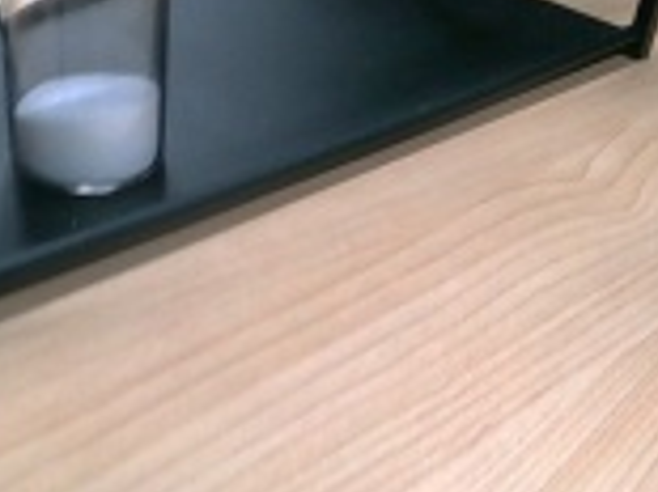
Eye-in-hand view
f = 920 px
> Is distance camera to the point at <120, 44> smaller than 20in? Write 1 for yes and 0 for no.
1
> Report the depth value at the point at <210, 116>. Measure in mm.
About 395mm.
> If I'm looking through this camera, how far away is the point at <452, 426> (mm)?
About 273mm.
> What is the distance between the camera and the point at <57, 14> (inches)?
About 11.7in.
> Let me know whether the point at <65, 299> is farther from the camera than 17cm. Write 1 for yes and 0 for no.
1
